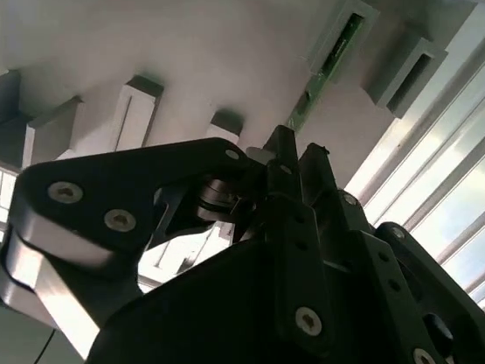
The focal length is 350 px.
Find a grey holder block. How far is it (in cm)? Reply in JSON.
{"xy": [415, 59], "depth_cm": 15.2}
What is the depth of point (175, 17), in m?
0.167
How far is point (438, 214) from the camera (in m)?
0.229
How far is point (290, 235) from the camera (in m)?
0.086
